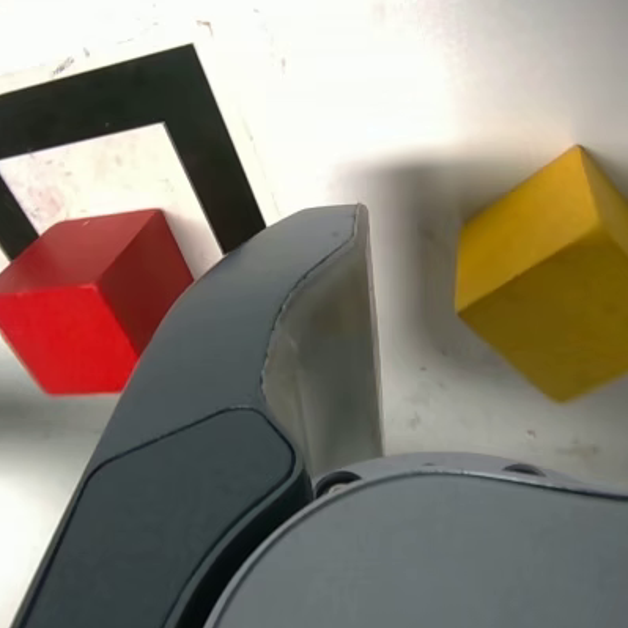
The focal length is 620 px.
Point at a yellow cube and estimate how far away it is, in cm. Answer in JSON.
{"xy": [572, 276], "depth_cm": 13.6}
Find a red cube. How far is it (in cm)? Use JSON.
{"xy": [81, 293], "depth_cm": 16.1}
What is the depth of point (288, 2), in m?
0.150
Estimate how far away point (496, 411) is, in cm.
22.1
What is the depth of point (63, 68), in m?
0.168
